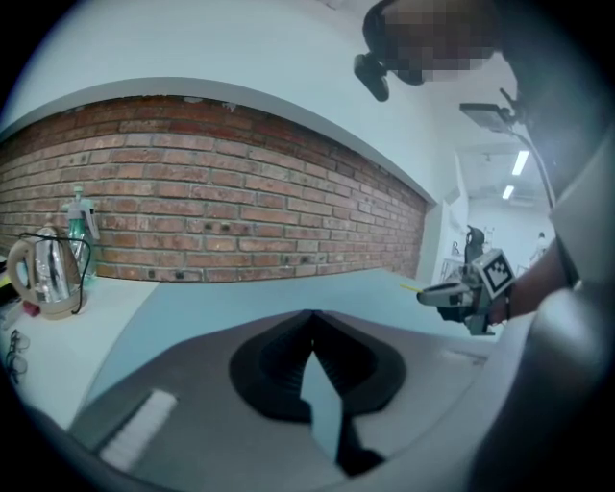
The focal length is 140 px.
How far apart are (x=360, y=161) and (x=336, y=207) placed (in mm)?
324

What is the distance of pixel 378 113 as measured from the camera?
57.2 cm

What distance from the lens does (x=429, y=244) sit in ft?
4.314

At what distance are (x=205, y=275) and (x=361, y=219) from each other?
79.7 centimetres

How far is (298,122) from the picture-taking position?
0.479 metres

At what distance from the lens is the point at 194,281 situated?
436mm

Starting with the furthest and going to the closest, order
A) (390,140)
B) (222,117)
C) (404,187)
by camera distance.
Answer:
(404,187) → (390,140) → (222,117)

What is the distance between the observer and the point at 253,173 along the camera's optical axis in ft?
1.594

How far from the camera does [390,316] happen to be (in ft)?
1.277

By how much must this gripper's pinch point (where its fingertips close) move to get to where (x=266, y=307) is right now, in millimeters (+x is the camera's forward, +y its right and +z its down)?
(279, -124, 134)

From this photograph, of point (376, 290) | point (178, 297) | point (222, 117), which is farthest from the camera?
point (376, 290)

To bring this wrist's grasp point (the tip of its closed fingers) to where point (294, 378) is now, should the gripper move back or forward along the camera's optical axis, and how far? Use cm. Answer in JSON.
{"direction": "back", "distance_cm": 3.1}

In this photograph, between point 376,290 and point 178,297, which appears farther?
point 376,290

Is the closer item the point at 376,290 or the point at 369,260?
the point at 376,290

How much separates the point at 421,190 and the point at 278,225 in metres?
1.162

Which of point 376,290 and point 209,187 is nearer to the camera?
point 209,187

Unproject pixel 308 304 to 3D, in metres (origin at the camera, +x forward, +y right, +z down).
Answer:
(0.442, 0.005, 0.195)

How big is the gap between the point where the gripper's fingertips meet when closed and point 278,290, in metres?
0.429

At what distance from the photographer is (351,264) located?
2.658 feet

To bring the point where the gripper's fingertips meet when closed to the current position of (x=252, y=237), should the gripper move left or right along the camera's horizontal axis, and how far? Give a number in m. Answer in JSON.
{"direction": "left", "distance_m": 0.212}

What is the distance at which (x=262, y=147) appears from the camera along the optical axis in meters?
0.483

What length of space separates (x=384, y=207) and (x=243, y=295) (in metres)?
0.956

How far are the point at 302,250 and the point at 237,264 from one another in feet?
0.890

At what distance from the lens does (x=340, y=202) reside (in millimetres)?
705

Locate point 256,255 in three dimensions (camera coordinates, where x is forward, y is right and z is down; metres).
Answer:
(0.539, -0.195, 0.048)

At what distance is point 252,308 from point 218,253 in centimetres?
23.7

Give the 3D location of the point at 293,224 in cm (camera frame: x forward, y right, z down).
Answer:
(59.8, -5.7, -7.5)
